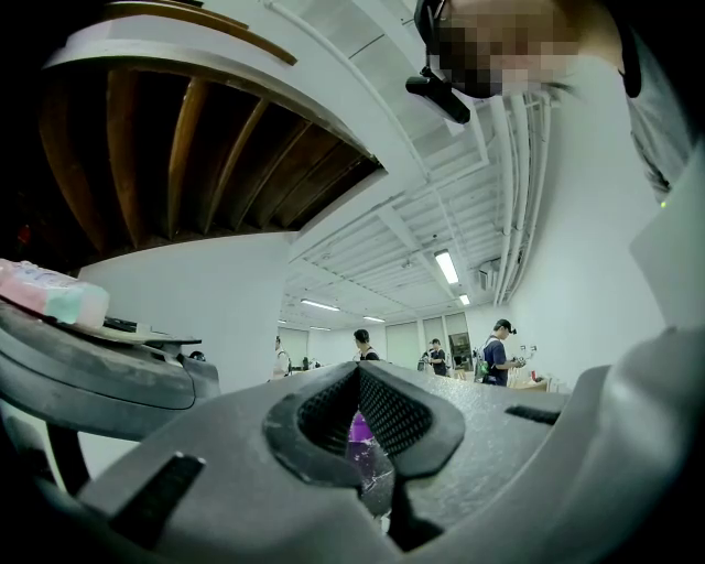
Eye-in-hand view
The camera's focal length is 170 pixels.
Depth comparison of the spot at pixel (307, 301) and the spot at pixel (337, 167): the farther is the spot at pixel (307, 301).
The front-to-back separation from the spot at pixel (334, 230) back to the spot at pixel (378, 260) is 3.6 ft.
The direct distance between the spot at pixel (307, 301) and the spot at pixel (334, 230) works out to 8.5 ft.
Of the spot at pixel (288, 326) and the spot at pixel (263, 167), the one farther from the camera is the spot at pixel (288, 326).
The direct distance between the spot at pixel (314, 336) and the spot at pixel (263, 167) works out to 19.7 ft.
